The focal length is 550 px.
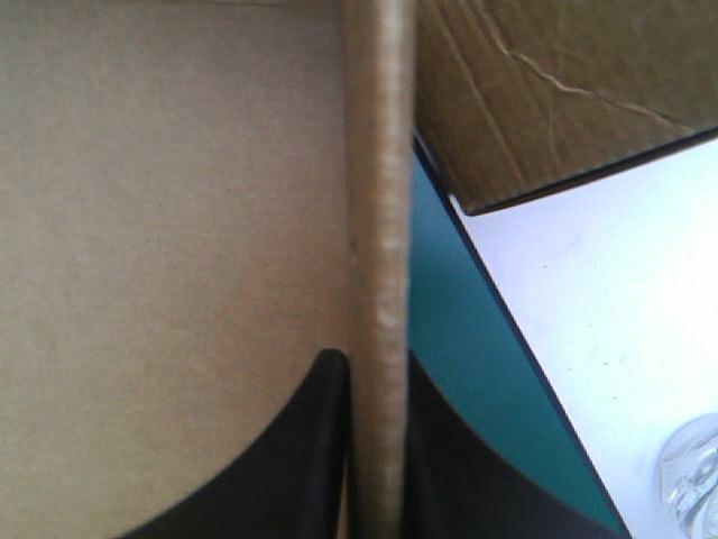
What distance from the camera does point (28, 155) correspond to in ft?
0.543

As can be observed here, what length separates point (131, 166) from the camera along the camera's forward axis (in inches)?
6.53

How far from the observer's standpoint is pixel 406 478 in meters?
0.080

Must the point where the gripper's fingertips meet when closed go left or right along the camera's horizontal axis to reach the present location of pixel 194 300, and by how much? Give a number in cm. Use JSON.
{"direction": "left", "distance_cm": 5.1}

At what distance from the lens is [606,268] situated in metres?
0.198

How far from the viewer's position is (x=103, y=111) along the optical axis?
164 mm

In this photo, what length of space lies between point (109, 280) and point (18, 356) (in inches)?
1.48

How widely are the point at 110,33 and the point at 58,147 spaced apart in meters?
0.037

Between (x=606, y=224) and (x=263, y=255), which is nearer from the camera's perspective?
(x=263, y=255)

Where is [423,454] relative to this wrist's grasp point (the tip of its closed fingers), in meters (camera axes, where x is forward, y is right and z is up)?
(-0.043, 0.008, 0.002)

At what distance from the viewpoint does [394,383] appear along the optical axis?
8.8cm

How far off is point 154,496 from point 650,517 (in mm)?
179

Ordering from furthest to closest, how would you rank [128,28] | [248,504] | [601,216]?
[601,216] > [128,28] > [248,504]

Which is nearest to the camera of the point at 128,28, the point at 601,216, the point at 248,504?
the point at 248,504

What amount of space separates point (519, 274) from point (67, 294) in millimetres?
148

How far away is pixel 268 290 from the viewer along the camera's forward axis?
0.555ft

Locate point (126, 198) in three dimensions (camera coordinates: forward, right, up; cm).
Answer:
(16.7, -6.9, 1.4)

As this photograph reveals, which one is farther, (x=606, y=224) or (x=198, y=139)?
(x=606, y=224)

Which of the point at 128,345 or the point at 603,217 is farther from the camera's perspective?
the point at 603,217

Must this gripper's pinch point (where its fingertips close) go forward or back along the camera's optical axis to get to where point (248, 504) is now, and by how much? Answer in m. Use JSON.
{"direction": "back", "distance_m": 0.057}

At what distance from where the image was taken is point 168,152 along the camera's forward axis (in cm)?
16.5

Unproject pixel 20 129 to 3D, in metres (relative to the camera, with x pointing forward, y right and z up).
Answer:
(0.165, -0.099, 0.033)

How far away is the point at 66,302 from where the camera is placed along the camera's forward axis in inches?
6.73

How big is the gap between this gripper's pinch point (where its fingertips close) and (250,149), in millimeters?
80

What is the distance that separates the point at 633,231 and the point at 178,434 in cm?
16.8

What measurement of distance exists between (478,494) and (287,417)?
0.033m

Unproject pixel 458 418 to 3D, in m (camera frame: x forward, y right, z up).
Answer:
(0.090, 0.016, -0.028)
